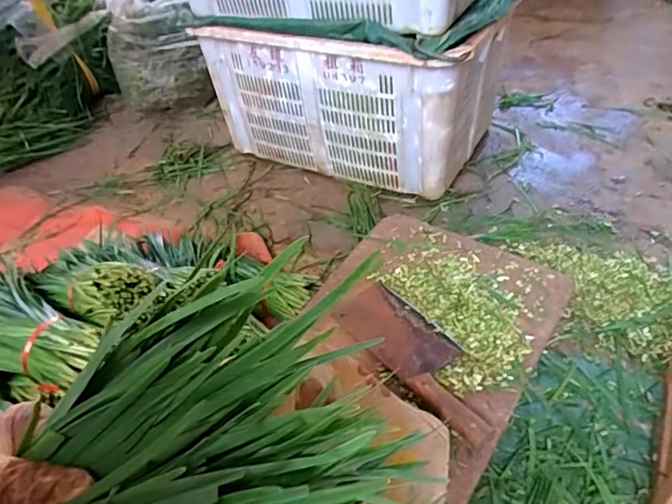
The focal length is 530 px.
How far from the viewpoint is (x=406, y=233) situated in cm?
92.2

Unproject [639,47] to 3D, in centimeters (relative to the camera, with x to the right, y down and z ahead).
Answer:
(103.9, -70.2, 181.8)

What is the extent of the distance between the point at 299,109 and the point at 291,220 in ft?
0.838

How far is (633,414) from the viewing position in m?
0.815

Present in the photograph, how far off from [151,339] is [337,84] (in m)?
0.940

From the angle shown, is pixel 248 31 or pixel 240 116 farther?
pixel 240 116

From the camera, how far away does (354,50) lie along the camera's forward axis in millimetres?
1026

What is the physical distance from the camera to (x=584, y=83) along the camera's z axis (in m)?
1.649

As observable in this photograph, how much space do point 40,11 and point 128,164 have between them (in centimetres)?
63.3

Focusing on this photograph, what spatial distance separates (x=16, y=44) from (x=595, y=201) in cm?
168.1

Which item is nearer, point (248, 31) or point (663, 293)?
point (663, 293)

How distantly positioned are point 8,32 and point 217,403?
1771mm

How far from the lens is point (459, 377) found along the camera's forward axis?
0.707 meters

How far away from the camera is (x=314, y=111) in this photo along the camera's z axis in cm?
119.2

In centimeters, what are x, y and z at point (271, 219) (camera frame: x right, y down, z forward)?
(-15.0, -7.7, 124.2)

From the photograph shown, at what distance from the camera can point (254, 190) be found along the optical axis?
133.7cm

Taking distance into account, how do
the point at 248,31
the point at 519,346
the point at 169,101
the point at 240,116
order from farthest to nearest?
1. the point at 169,101
2. the point at 240,116
3. the point at 248,31
4. the point at 519,346

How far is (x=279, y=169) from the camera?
139.9cm

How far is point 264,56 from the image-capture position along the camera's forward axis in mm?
1157

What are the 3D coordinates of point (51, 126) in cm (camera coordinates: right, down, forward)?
(-86.2, -38.1, 160.9)

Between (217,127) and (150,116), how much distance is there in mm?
236

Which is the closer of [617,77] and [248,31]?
[248,31]

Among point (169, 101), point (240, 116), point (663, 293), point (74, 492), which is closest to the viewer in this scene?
point (74, 492)
